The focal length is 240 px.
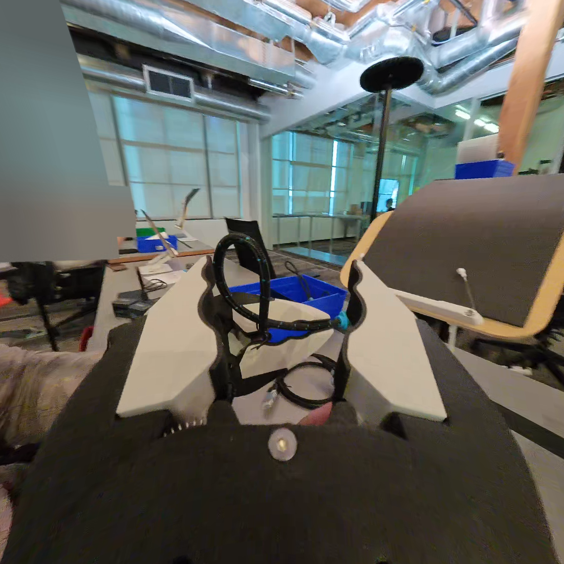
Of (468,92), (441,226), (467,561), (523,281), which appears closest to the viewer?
(467,561)

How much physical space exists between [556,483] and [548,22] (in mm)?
2974

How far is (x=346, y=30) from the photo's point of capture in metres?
2.586

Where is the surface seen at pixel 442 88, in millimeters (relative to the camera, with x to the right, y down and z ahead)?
(1998, -2412, 2945)

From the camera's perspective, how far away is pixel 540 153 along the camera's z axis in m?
3.303

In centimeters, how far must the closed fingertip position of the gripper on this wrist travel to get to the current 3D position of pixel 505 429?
12.1

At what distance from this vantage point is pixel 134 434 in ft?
0.179

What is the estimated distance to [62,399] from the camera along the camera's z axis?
0.310 meters

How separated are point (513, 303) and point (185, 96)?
487.8 centimetres

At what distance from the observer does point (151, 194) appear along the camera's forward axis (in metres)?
4.607

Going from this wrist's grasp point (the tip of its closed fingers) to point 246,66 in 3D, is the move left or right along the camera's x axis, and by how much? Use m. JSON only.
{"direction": "left", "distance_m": 0.457}

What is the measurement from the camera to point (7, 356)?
316mm

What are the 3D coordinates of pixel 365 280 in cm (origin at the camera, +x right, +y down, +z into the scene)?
(3.9, -0.1, 11.0)

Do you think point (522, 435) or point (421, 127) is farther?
point (421, 127)

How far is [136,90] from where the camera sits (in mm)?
3545

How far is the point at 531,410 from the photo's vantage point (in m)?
0.403

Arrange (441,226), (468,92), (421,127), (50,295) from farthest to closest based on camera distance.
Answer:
(421,127), (468,92), (50,295), (441,226)

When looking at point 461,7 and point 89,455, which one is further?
point 461,7

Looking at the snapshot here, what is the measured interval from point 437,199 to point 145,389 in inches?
26.66

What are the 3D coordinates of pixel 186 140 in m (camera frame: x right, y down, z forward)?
(-1.902, -2.799, 4.693)

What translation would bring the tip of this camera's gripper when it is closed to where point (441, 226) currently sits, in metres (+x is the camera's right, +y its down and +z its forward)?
(0.330, -0.099, 0.337)

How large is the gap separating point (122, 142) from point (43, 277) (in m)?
3.689

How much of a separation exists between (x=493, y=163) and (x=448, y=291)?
138.9 cm

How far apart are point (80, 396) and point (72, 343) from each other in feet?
8.156

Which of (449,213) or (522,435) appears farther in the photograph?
(449,213)

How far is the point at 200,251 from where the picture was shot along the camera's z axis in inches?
77.47

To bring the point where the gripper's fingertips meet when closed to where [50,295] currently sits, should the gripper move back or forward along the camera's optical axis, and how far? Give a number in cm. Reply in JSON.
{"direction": "forward", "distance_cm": 157.0}
